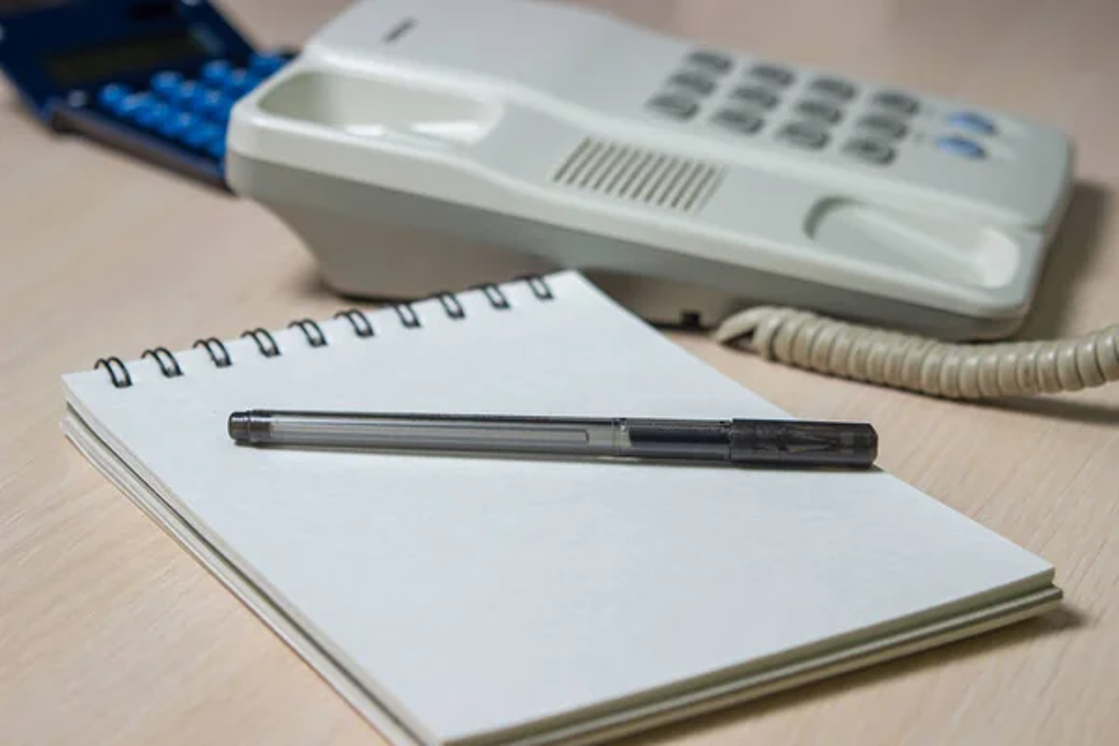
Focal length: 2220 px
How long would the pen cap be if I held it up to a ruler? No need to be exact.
33 millimetres or so.
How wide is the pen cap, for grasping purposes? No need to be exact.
My estimate is 9 millimetres.
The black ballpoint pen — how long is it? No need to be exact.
It's 148 millimetres long.
